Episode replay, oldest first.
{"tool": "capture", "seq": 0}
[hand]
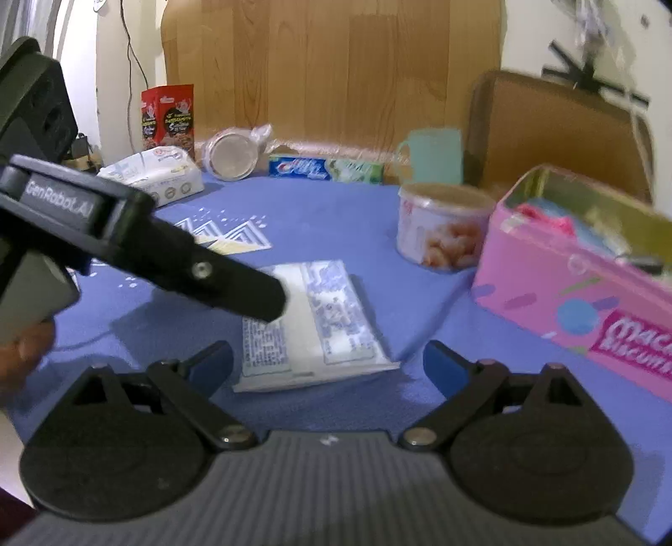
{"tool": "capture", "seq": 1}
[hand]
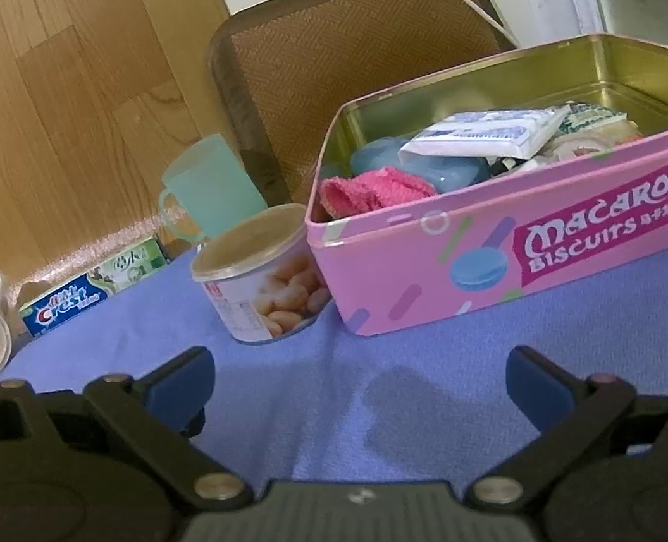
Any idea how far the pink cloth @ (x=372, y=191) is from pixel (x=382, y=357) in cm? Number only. 10.8
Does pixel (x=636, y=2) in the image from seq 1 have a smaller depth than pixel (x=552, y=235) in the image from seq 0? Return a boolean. False
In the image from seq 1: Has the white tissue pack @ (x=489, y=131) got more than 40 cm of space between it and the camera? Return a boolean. False
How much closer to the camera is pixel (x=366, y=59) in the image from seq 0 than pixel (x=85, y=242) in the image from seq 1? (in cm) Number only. 9.2
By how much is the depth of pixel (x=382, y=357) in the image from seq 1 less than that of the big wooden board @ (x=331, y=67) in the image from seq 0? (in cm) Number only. 25.4
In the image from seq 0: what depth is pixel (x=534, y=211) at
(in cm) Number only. 20.7
